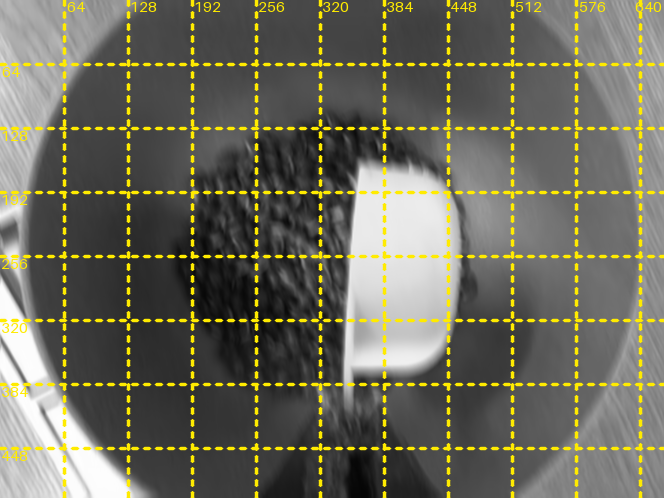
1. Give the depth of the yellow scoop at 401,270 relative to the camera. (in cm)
11.4
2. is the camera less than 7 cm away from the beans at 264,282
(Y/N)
N
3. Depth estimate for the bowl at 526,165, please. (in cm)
15.8
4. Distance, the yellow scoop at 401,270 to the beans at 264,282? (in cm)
7.5
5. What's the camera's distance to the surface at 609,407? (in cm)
23.3
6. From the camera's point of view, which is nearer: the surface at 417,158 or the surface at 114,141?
surface at 114,141
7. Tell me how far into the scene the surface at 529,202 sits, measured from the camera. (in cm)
16.1
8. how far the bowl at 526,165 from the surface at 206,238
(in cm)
12.1
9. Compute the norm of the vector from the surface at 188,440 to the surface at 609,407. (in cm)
21.7
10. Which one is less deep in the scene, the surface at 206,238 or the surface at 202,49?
surface at 202,49
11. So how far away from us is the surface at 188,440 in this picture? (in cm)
13.7
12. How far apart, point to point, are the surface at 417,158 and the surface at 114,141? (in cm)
11.0
